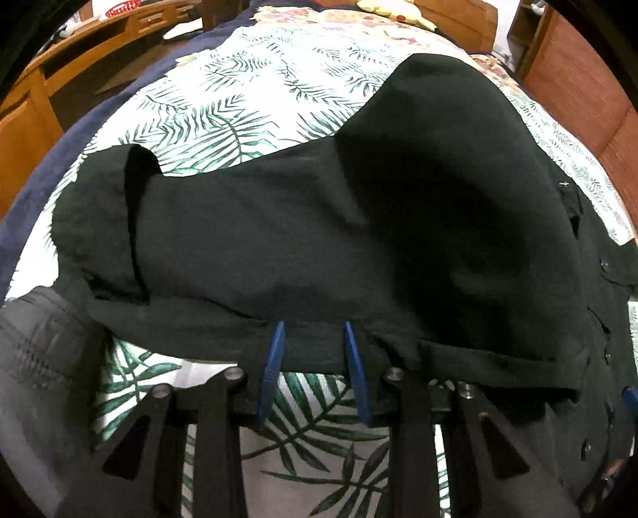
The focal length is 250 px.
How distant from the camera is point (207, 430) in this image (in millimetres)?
48

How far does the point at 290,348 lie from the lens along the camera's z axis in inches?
4.04

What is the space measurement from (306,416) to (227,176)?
0.422 feet

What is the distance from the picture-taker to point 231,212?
0.119 meters

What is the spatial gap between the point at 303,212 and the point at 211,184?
55mm

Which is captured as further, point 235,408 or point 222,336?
point 222,336

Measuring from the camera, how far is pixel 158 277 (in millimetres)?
102

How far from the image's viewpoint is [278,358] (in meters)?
0.090

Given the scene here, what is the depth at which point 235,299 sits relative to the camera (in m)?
0.107

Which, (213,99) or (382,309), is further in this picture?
(213,99)

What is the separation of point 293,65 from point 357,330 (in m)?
0.351

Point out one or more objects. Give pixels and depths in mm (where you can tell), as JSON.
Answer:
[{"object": "wooden wardrobe", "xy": [586, 80]}, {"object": "palm-leaf sheet", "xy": [247, 104], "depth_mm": 190}]

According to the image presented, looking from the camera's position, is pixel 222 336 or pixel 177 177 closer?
pixel 222 336

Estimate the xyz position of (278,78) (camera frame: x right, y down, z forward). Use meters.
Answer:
(-0.046, -0.219, 0.225)

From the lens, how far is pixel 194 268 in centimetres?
10.6

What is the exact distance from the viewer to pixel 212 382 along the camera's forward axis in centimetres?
6.6

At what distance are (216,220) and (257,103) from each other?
5.96 inches

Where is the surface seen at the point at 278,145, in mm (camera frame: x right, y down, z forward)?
(-28, -87, 161)
